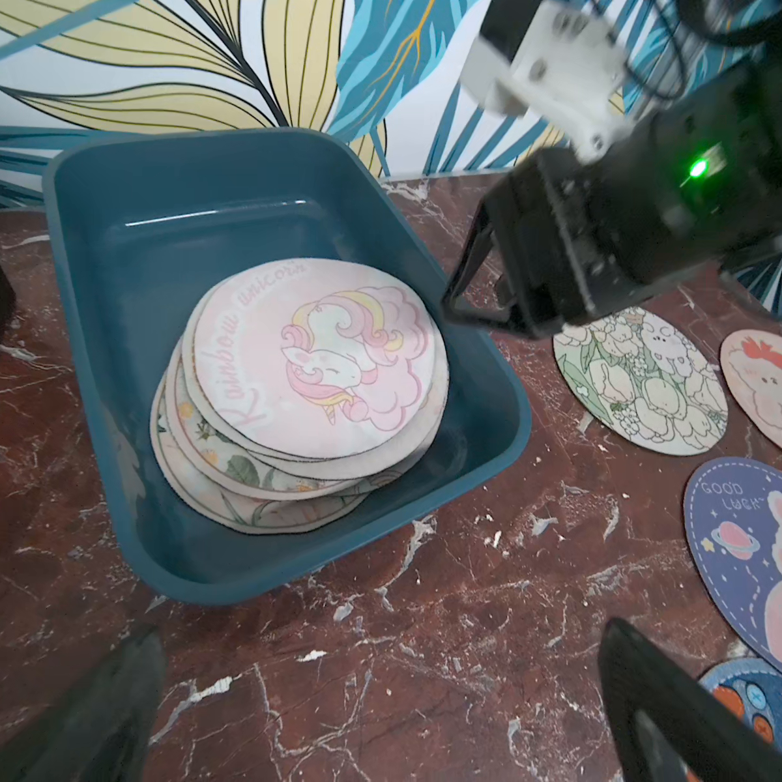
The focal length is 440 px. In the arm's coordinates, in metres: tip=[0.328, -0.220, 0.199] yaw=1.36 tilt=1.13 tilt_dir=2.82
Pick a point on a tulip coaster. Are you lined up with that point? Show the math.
Tulip coaster: at (637, 373)
Going straight down, the gripper lands at: (304, 701)
Error right in the picture ≈ 0.299 m
Error up in the picture ≈ 0.256 m
Picture right, in the arm's axes = (cos(yaw), sin(yaw)) = (cos(1.36), sin(1.36)) = (0.209, 0.978)
Picture up, in the arm's axes = (-sin(yaw), cos(yaw)) = (-0.978, 0.209)
Move = error right · picture right + error up · picture up = 0.299 · (0.209, 0.978) + 0.256 · (-0.978, 0.209) = (-0.188, 0.346) m
Target = tip + move = (0.328, -0.220) + (-0.188, 0.346) = (0.140, 0.126) m
Length of the move = √((-0.188)² + 0.346²) = 0.394 m
Lined up (within 0.02 m)? 0.394 ≥ 0.02, so no
